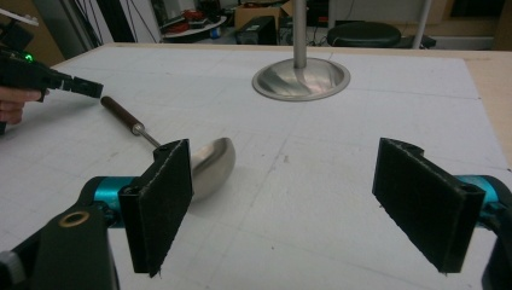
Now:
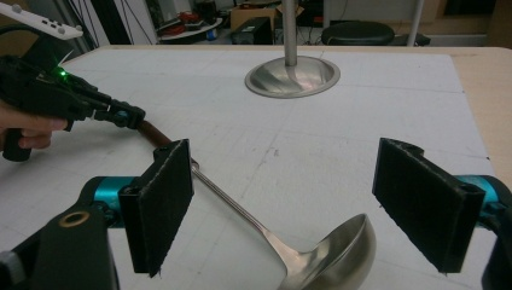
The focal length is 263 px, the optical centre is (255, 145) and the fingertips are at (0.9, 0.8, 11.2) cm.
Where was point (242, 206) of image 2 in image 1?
[251, 215]
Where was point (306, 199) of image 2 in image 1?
[318, 210]
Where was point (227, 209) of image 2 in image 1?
[236, 218]
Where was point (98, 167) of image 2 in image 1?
[102, 169]
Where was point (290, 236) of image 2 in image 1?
[302, 249]
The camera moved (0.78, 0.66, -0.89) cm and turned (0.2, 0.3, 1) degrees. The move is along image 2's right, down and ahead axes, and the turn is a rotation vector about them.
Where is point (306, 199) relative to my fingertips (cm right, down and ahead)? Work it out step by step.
Same point in image 1: (318, 210)
Lens distortion: small
Corrected for the turn = (318, 210) rotated by (-0.2, -0.3, -1) degrees = (318, 210)
Parallax in x = 318 − 306 = 12 px
Pixels from centre = 318 − 255 = 63 px
Depth = (focal length × move right − pixels from centre × move ahead) ÷ parallax = (263 × 0.78 − 63 × (-0.89)) ÷ 12 = (205.14 − (-56.07)) ÷ 12 = 261.21 ÷ 12 = 21.8 cm
Right of the camera = (x − centre x) × depth ÷ focal length = (306 − 255) × 21.8 ÷ 263 = 4.2 cm
Down from the camera = (y − centre y) × depth ÷ focal length = (199 − 145) × 21.8 ÷ 263 = 4.5 cm
From the fingertips = (right, down, depth) − fingertips = (4.2, 4.5, 21.8) − (0.9, 0.8, 11.2) = (3.3, 3.7, 10.6) cm
Between the fingers? no
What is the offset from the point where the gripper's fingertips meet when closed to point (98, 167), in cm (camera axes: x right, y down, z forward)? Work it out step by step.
Same point in image 1: (102, 169)
Lens distortion: small
Corrected for the turn = (102, 169) rotated by (-0.2, -0.3, -1) degrees = (101, 173)
Parallax in y = 173 − 167 = 6 px, too small to triangulate
Estimated depth ≈ 29.3 cm
Right of the camera ≈ -17.7 cm
Down from the camera ≈ 2.5 cm
From the fingertips = (right, down, depth) − fingertips = (-17.7, 2.5, 29.3) − (0.9, 0.8, 11.2) = (-18.6, 1.7, 18.1) cm
Between the fingers? no
